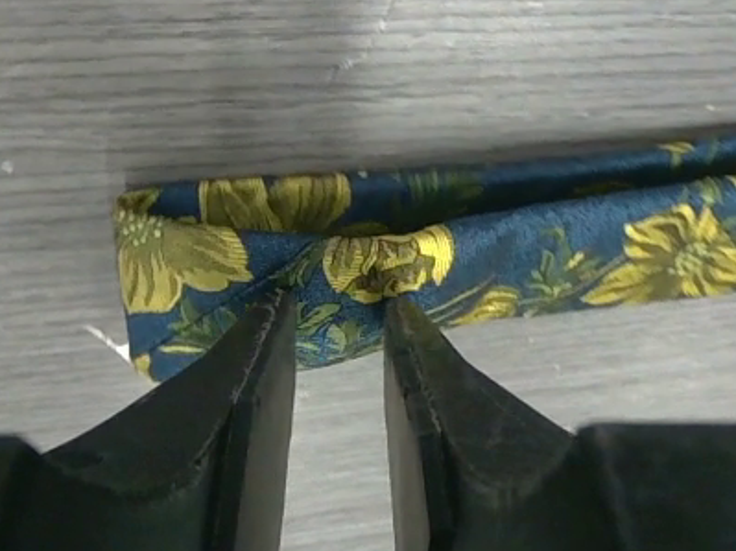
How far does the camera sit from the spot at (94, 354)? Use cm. ~17.1 cm.
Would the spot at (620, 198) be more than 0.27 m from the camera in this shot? Nope.
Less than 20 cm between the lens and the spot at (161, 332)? Yep.
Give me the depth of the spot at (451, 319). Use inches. ~6.4 in.
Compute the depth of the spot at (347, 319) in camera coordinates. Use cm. ~15.5 cm.
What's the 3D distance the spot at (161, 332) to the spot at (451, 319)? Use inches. ~2.2 in.
